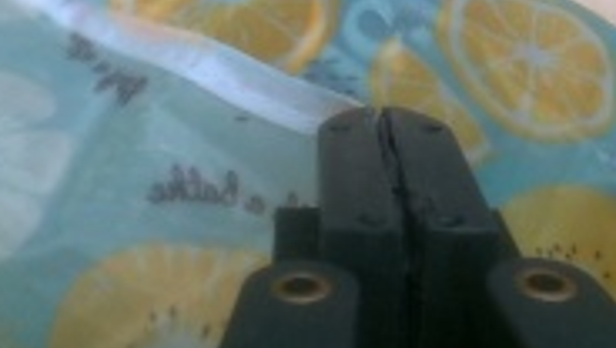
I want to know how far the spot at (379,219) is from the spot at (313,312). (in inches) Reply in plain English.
Straight-line distance, the spot at (379,219) to the spot at (313,312): 0.7 inches.
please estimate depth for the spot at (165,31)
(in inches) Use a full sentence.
The spot at (165,31) has a depth from the camera of 6.5 inches.
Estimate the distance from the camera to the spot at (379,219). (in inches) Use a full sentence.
The distance between the camera and the spot at (379,219) comes out to 3.1 inches.
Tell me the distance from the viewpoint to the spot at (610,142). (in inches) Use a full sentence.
In this image, the depth of the spot at (610,142) is roughly 6.9 inches.
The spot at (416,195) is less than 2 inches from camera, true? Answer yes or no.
No
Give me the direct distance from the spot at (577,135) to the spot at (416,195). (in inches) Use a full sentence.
A string stretched from the spot at (577,135) to the spot at (416,195) would measure 4.0 inches.
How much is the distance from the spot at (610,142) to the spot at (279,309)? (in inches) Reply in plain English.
Straight-line distance, the spot at (610,142) to the spot at (279,309): 5.2 inches.
